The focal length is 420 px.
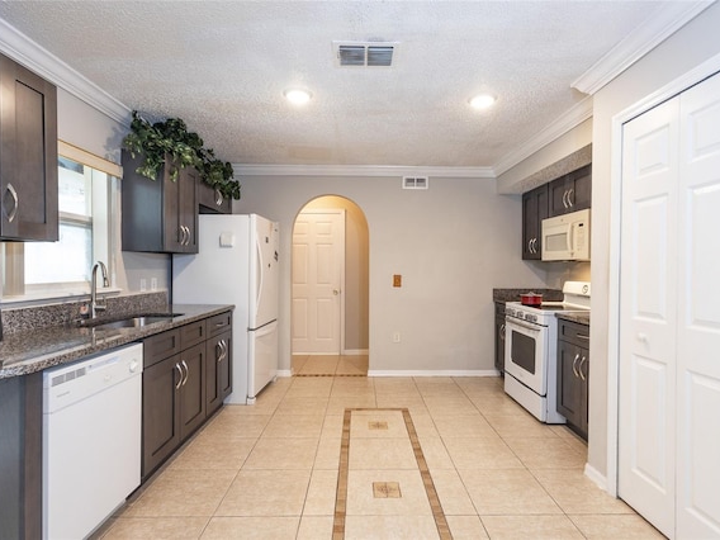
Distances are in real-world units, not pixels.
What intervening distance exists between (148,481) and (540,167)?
3.76 m

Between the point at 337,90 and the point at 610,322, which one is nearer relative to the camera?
the point at 610,322

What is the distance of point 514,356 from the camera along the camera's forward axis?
3.98 m

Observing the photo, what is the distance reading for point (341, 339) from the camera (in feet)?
20.1

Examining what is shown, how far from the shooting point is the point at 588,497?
227 cm

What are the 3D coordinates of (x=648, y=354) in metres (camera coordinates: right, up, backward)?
(1.41, -0.41, -2.01)

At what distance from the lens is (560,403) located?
3.26m

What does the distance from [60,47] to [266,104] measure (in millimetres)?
1185

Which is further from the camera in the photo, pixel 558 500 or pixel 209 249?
pixel 209 249

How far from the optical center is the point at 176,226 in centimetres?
333

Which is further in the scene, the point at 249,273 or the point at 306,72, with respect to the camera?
the point at 249,273

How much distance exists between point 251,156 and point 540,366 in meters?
3.41

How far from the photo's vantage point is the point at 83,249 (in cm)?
284

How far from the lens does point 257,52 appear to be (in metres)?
2.26

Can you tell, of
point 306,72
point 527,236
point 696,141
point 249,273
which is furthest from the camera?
point 527,236

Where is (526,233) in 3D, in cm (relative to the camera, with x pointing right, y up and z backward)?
(192, 42, -475)

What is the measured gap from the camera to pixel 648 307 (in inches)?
79.0

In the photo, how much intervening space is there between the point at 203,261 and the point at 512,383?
315 cm

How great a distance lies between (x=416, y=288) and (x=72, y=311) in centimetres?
332

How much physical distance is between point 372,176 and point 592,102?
2494mm

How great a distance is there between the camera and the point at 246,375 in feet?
12.6

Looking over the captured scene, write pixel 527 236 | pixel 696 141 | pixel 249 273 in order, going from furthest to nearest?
1. pixel 527 236
2. pixel 249 273
3. pixel 696 141

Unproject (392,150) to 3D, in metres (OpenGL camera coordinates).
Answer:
(0.32, 1.18, -4.08)
